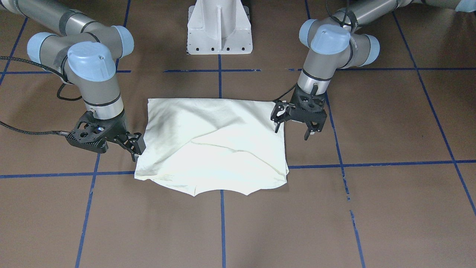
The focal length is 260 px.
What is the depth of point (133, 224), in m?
0.752
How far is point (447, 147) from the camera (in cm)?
90.3
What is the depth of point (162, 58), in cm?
101.3
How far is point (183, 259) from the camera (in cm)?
72.2
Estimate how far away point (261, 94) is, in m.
0.964
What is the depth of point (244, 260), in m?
0.724
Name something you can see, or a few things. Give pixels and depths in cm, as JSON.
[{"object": "cream long-sleeve cat shirt", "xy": [195, 146], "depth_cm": 83.1}]
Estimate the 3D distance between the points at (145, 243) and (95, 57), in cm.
52.1
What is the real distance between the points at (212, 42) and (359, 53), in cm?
61.3
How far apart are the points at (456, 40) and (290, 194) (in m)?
1.049
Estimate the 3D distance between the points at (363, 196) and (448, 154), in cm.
36.3
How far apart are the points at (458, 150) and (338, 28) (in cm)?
70.3
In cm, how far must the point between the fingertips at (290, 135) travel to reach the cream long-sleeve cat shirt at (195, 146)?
30.6
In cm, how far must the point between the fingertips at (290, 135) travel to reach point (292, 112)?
9.2
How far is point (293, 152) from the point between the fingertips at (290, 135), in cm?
11.5
